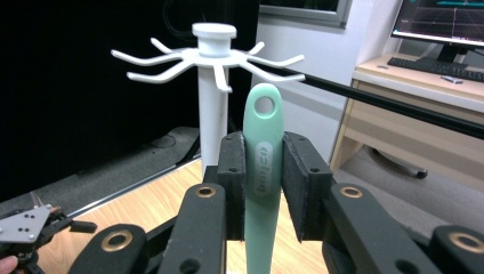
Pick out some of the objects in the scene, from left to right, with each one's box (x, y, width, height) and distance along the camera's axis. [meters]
1. wooden desk: [39, 160, 289, 114], 0.585 m
2. wooden desk: [330, 56, 154, 135], 1.122 m
3. black keyboard: [387, 57, 97, 25], 1.308 m
4. computer monitor: [392, 0, 92, 62], 1.245 m

